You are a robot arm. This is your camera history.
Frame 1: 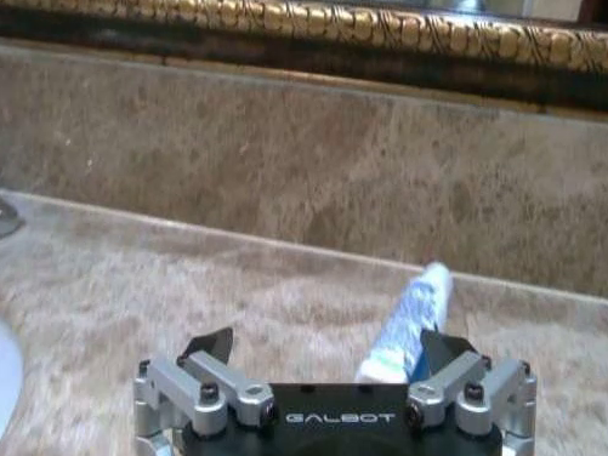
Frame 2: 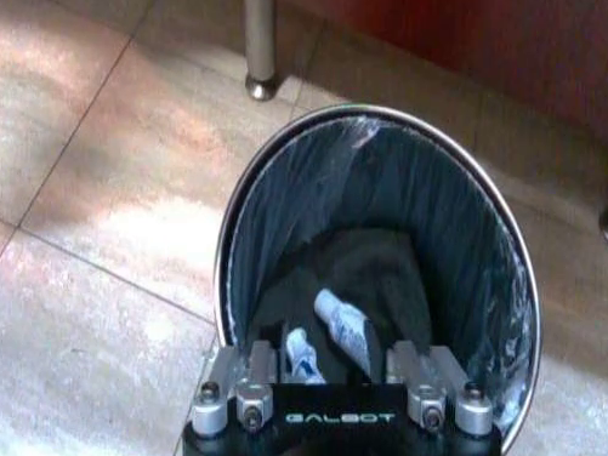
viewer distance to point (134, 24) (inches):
27.2
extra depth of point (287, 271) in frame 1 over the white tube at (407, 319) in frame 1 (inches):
4.0
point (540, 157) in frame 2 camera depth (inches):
26.3
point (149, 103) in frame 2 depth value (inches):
25.2
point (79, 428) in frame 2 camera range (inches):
18.9
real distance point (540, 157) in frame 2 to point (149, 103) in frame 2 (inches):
25.8
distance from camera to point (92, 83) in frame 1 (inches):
15.6
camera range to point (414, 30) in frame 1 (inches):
12.6
